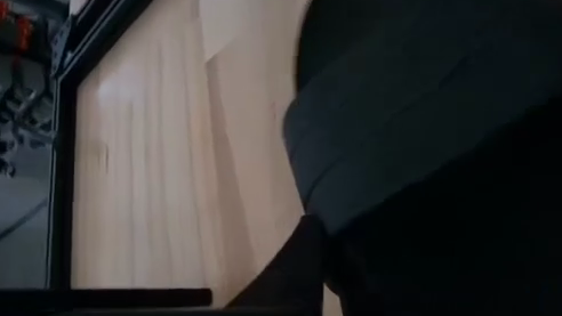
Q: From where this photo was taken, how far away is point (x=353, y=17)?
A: The depth is 19.0 centimetres.
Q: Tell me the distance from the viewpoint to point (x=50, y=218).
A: Approximately 41.4 centimetres.
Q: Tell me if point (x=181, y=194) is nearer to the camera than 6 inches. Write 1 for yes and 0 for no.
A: 0
